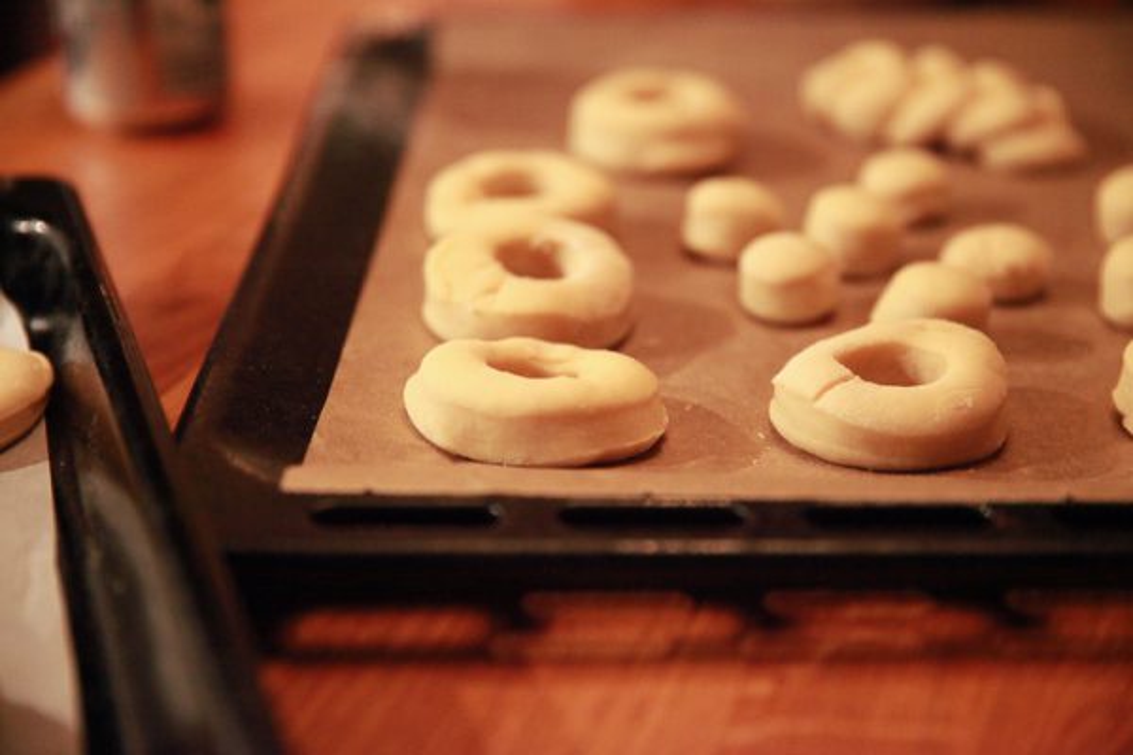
How much length does the raw doughnut dough ring at (x=535, y=402) have? A rough figure will do.
83 mm
